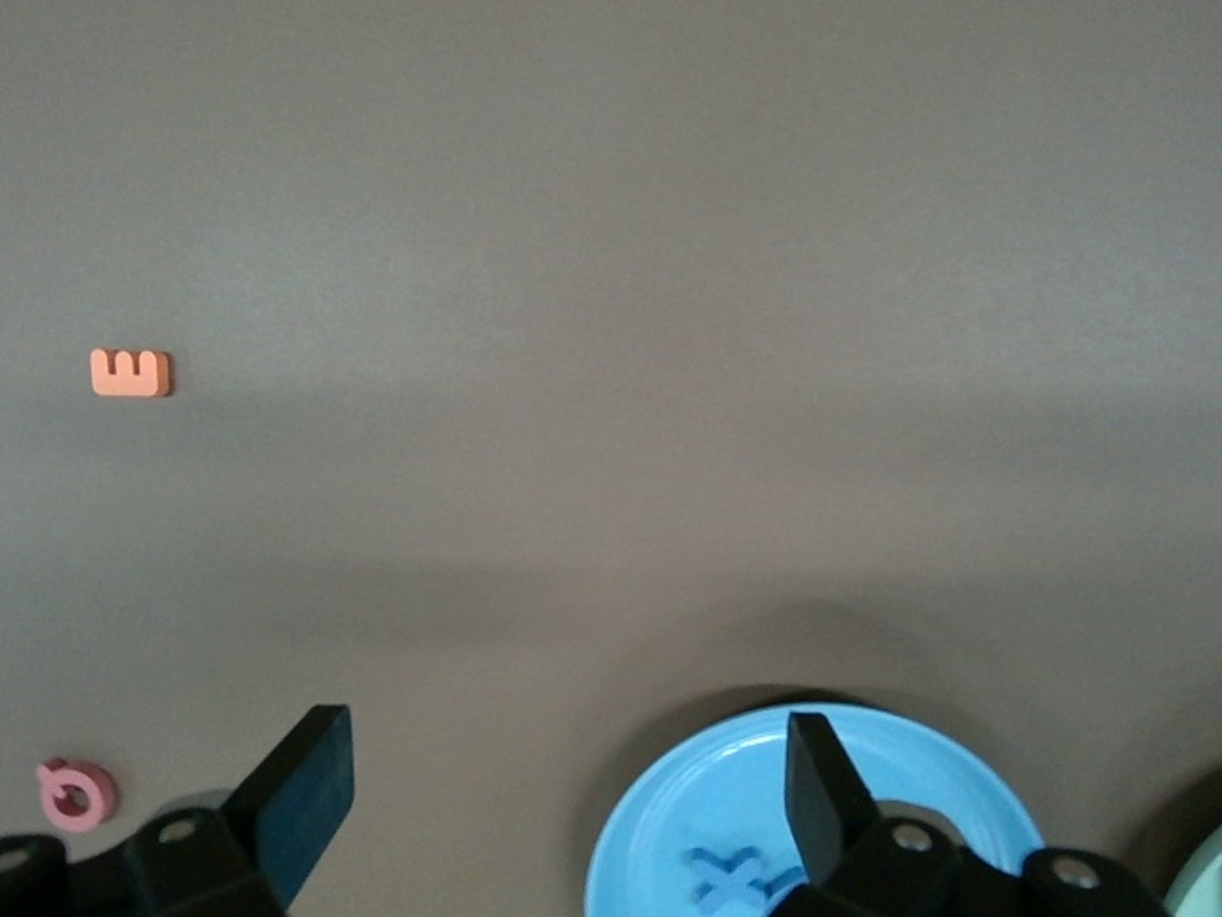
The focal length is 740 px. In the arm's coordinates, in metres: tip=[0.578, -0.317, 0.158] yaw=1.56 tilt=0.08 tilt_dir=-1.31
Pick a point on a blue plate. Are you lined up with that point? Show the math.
Blue plate: pixel (694, 845)
Spot straight below the gripper: (621, 567)
Error right in the image ~ 0.031 m
Error up in the image ~ -0.130 m
Image right, in the arm's axes = (cos(yaw), sin(yaw)) = (cos(1.56), sin(1.56)) = (0.011, 1.000)
Image up, in the arm's axes = (-sin(yaw), cos(yaw)) = (-1.000, 0.011)
Move = error right * image right + error up * image up = 0.031 * (0.011, 1.000) + (-0.130) * (-1.000, 0.011) = (0.130, 0.030) m
Goal = tip + move = (0.578, -0.317) + (0.130, 0.030) = (0.708, -0.287) m
Distance to move = sqrt(0.130**2 + 0.030**2) = 0.133 m
Lined up (within 0.02 m)? 0.133 >= 0.02, so no
